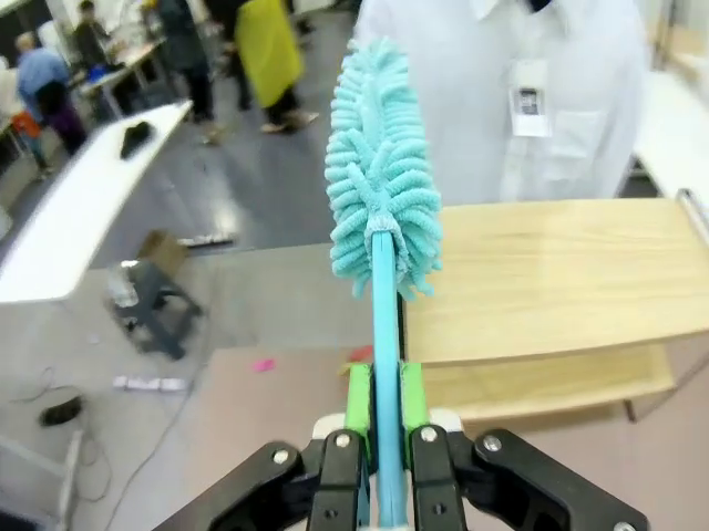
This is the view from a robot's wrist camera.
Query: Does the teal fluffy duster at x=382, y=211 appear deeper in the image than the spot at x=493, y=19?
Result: no
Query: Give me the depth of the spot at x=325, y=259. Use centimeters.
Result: 216 centimeters
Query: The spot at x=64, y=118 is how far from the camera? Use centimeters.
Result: 310 centimeters
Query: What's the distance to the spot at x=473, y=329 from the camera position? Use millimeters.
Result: 359 millimeters
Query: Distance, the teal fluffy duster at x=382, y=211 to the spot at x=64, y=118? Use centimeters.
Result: 448 centimeters
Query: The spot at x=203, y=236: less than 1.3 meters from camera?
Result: no
